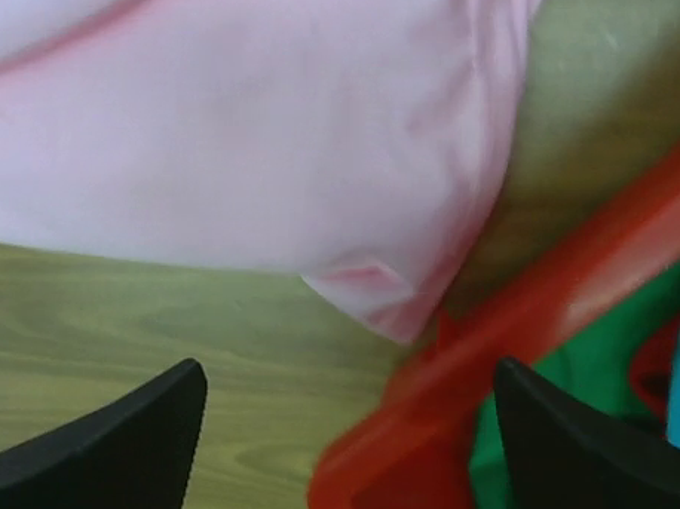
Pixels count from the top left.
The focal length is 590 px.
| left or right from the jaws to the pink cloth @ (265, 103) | left |
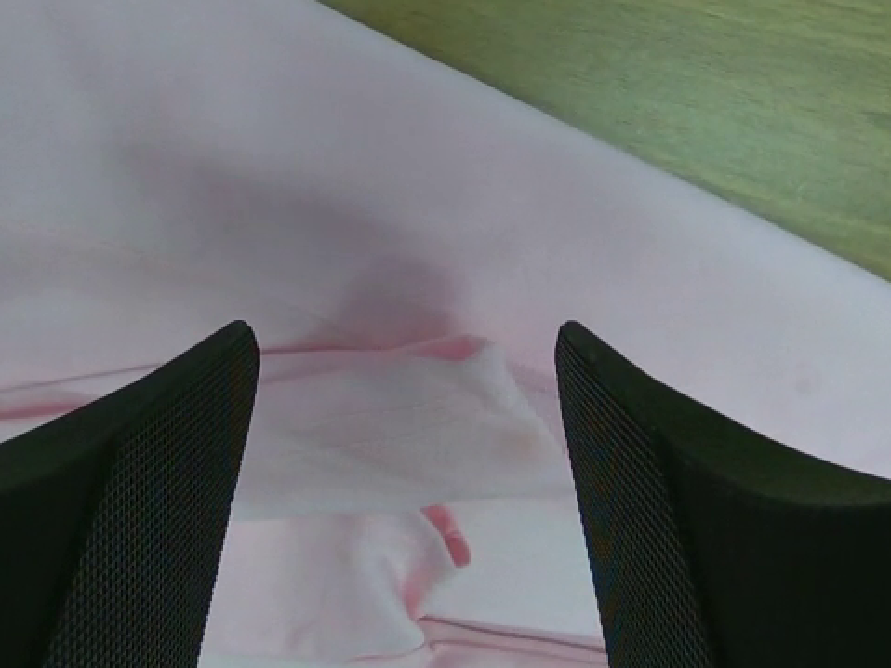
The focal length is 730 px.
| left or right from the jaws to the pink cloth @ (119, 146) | left |
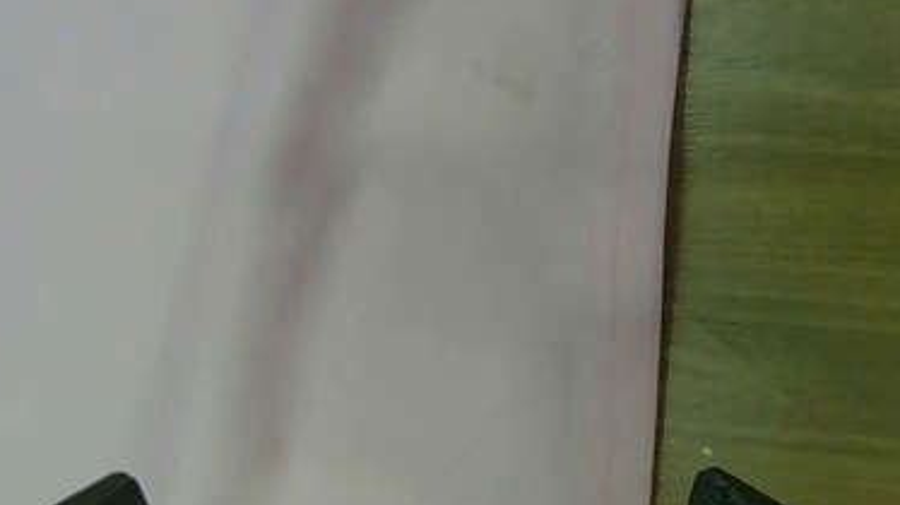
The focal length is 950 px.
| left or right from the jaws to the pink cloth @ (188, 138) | left |
